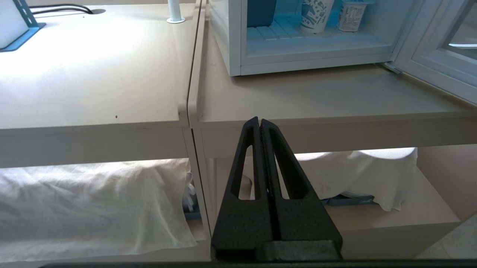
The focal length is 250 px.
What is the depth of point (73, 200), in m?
0.691
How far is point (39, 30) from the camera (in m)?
0.675
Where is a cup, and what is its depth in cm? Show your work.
Position in the image: (317, 21)
Edge pixels: (302, 15), (328, 16)
Size in pixels = sqrt((328 - 302)**2 + (16 - 15)**2) = 26 px
Physical size ~ 5.5 cm
Distance = focal length * physical size / size in pixels = 250 * 5.5 / 26 = 52.9 cm
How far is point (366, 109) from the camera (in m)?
0.427
